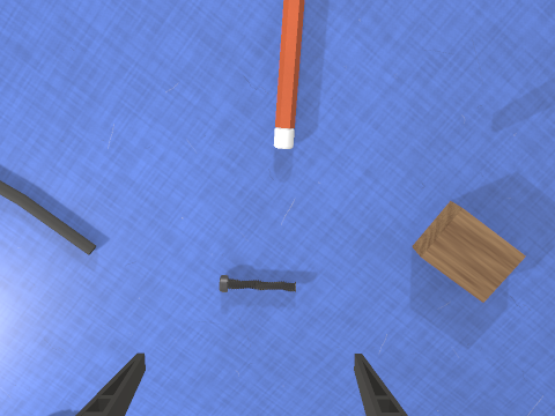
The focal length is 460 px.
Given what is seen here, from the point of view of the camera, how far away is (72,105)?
237 millimetres

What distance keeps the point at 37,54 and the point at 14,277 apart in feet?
0.406

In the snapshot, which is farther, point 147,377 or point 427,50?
point 147,377

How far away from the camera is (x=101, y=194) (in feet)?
0.813

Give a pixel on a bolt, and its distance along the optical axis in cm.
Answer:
(253, 284), 25.1 cm

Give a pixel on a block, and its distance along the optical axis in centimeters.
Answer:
(467, 251), 23.4 centimeters

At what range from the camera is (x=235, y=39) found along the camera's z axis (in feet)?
0.749

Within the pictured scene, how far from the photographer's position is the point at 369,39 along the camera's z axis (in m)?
0.227

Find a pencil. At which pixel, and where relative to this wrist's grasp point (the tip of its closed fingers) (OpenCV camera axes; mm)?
[288,73], offset (16, -124, 50)

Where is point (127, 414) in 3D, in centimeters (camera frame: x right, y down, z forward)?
(-9.2, 12.6, 27.9)

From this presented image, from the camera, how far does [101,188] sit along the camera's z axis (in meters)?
0.247

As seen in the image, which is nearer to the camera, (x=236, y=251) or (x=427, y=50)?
(x=427, y=50)

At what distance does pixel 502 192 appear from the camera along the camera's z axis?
24.4cm

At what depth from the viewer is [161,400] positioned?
0.277 m

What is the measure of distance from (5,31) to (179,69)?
0.089 metres

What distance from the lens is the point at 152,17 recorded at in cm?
22.7

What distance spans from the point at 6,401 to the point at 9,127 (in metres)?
0.166

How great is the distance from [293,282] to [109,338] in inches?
4.47

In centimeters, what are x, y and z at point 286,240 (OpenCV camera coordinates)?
(0.5, 1.8, 25.2)
